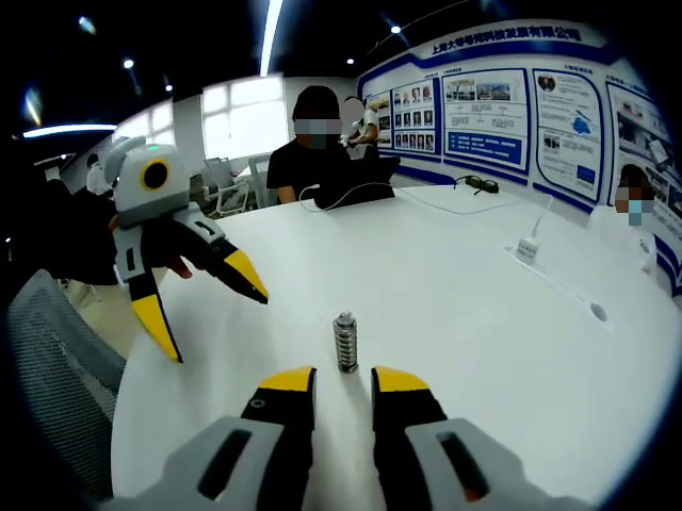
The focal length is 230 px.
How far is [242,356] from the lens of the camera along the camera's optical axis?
0.178 meters

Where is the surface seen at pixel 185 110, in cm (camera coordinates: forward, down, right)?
(272.1, -294.8, -304.6)

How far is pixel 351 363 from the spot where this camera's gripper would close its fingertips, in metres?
0.038

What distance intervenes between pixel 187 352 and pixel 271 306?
0.111 metres

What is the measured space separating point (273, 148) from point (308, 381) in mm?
4537

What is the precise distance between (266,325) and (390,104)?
12.808 ft

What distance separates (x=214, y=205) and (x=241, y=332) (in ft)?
12.926

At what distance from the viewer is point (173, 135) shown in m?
2.849

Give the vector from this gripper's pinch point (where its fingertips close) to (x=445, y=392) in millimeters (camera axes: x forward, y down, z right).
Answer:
(12, 36, 73)

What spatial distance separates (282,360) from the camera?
0.176 metres

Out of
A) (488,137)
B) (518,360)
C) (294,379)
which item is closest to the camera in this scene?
(294,379)

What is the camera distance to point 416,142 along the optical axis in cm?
275.8

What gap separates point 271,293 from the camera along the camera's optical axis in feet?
0.853

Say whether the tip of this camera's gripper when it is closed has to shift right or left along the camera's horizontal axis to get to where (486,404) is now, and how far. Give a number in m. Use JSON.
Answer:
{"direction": "right", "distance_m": 0.103}

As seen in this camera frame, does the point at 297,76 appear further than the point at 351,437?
Yes

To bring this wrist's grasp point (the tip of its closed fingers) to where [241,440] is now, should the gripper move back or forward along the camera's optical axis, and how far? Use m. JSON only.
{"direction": "back", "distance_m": 0.080}

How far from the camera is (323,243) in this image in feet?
1.224

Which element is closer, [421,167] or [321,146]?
[321,146]

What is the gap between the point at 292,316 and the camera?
0.224 meters

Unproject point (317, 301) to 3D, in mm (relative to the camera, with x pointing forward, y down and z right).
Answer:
(244, 42, -30)

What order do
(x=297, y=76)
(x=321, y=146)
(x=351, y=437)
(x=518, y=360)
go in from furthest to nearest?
(x=297, y=76)
(x=321, y=146)
(x=518, y=360)
(x=351, y=437)

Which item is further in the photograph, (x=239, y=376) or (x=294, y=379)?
(x=239, y=376)

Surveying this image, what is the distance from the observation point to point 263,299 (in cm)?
15.7

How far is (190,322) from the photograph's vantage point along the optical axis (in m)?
0.213

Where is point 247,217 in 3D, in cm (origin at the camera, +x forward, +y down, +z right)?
(54.5, -12.1, -25.5)

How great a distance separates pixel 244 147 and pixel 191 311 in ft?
14.363

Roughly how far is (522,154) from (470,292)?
6.944ft
